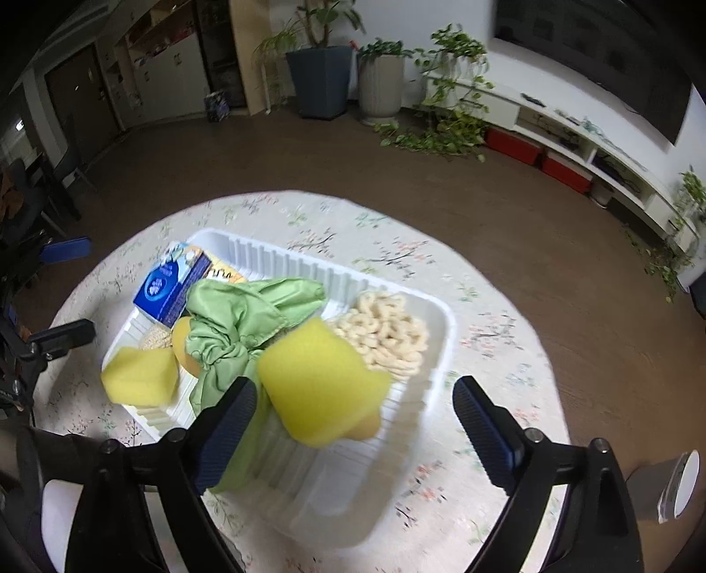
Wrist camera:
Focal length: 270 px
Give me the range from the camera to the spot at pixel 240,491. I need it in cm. 13.6 cm or so.
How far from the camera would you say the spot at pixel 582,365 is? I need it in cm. Depth: 63.8 cm.
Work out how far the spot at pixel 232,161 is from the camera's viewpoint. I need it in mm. Its depth is about 1280 mm.
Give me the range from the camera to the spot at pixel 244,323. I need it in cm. Depth: 16.6 cm.
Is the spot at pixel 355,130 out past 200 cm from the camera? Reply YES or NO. NO
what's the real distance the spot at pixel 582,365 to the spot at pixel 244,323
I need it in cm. ~96.7 cm
